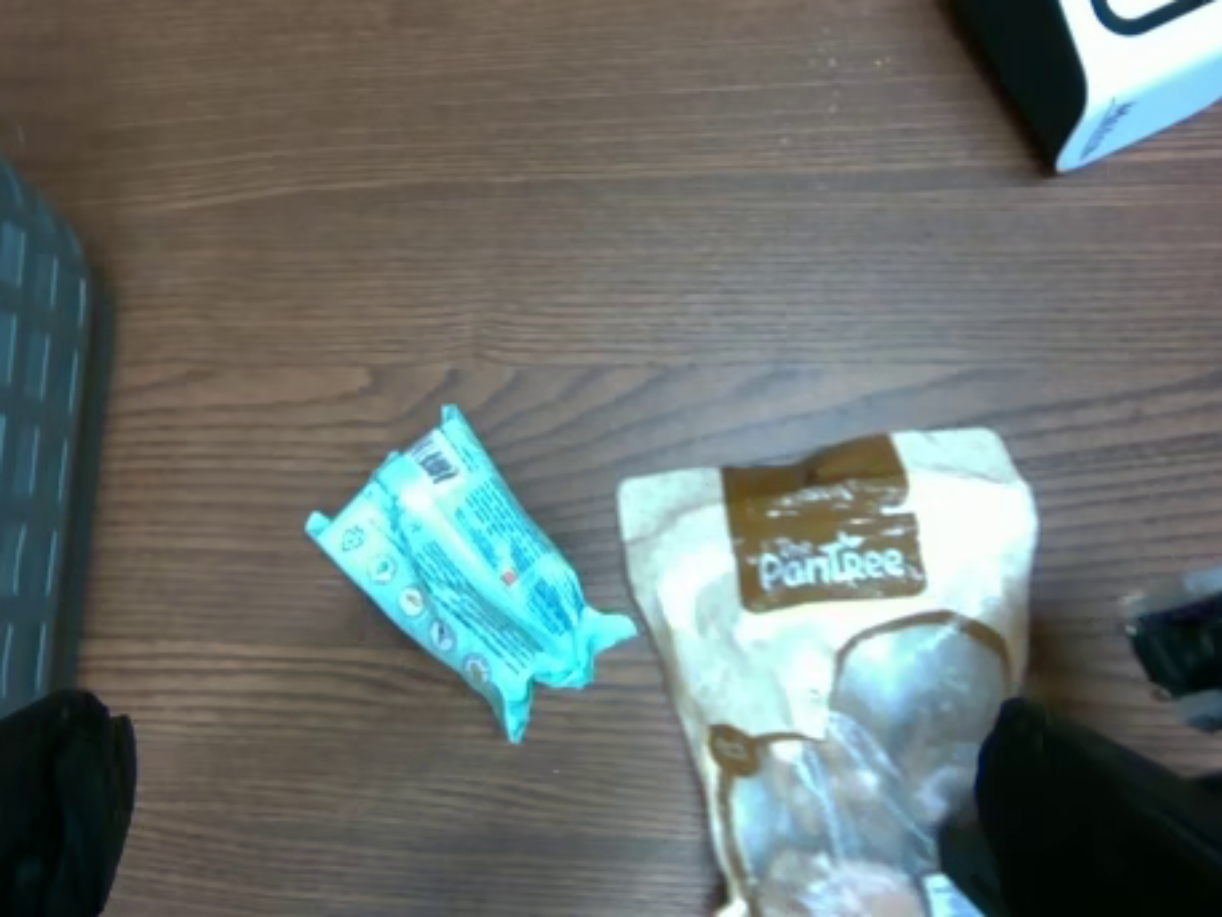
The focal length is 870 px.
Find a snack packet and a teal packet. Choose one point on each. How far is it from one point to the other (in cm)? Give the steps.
Snack packet: pixel (830, 570), depth ≈ 32.5 cm
Teal packet: pixel (437, 544), depth ≈ 33.9 cm
Offset across the image ≈ 14.9 cm
Depth offset = 33.9 - 32.5 = 1.4 cm
Straight-line distance = √(offset across the image² + depth offset²) = √(14.9² + 1.4²) = 15.0 cm
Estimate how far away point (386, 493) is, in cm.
34.9
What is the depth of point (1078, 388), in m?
0.359
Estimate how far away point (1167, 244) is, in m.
0.367
